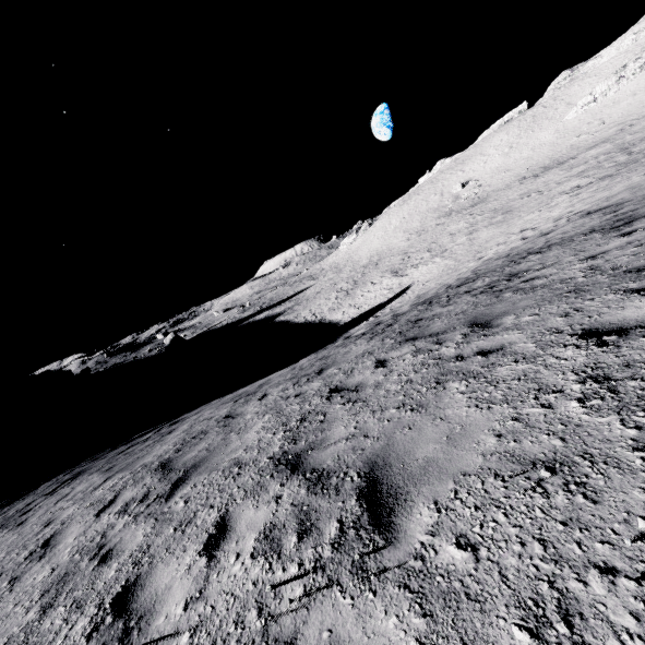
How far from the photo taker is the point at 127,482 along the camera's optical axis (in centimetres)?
737

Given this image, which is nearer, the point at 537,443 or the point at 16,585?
the point at 537,443

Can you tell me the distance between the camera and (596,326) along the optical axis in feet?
13.4

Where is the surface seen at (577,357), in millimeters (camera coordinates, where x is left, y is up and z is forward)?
(-2704, -367, 3696)

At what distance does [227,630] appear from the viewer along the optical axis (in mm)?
2647

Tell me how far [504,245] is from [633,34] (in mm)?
64764

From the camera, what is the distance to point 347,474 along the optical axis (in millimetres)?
3709

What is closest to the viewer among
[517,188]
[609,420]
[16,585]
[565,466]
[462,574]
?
[462,574]

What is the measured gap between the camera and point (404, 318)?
462 inches

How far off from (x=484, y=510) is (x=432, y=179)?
87.1 meters

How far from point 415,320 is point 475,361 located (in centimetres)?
521

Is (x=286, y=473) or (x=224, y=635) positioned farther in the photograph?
(x=286, y=473)

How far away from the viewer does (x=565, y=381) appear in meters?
3.42

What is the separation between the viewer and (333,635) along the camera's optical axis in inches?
86.8

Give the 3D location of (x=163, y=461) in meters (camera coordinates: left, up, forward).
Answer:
(3.51, -3.05, 7.74)

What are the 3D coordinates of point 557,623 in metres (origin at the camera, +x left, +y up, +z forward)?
(-1.13, -1.45, 1.70)

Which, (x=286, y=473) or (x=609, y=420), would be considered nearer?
(x=609, y=420)

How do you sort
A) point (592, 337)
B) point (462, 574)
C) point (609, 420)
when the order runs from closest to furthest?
point (462, 574) < point (609, 420) < point (592, 337)

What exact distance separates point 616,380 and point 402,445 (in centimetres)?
202

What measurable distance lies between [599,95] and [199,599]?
7188 cm

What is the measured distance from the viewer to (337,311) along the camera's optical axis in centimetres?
4582

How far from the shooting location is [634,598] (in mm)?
1643

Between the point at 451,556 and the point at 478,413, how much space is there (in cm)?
168
